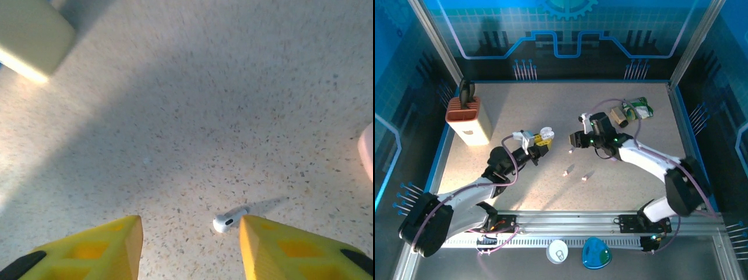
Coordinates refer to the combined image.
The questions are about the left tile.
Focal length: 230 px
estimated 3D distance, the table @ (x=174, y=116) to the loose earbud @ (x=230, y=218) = 0.13 metres
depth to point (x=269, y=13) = 0.28 metres
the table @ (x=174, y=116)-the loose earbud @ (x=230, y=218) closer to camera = the loose earbud
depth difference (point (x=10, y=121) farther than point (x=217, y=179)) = 0.17 metres
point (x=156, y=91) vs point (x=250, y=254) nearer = point (x=250, y=254)
